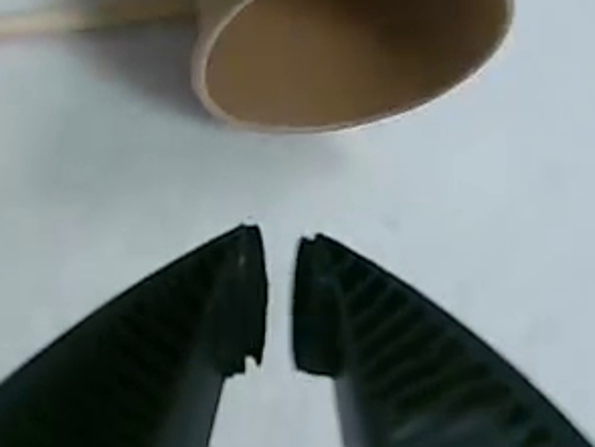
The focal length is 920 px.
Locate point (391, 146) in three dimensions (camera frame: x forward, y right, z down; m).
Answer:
(0.252, 0.026, -0.021)

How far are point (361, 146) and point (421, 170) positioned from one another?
0.019 m

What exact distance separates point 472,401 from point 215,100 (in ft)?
0.389

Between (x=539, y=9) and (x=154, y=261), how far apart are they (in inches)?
5.70

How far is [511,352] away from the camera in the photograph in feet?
0.832

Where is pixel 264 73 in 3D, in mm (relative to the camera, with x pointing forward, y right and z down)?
(220, -8, -36)

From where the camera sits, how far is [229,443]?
8.74 inches

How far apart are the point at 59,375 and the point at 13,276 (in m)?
0.117

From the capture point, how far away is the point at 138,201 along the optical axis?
22.5 cm

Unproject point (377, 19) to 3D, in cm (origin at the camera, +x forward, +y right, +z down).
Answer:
(22.7, 2.0, -5.1)

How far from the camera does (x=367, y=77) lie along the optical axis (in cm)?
22.6

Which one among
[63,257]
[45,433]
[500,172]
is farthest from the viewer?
[500,172]

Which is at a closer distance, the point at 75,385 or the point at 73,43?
the point at 75,385

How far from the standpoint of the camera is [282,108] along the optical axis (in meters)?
0.220

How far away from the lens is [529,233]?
0.263m

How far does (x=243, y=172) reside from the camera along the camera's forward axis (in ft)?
0.773

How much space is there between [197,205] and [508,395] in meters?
0.141

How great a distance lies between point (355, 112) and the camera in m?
0.225

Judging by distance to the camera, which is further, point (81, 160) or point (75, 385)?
point (81, 160)

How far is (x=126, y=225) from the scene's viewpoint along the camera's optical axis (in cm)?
22.3

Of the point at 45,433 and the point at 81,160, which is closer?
the point at 45,433

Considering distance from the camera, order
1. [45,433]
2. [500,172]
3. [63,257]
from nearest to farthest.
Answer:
[45,433], [63,257], [500,172]

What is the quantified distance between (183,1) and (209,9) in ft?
0.197
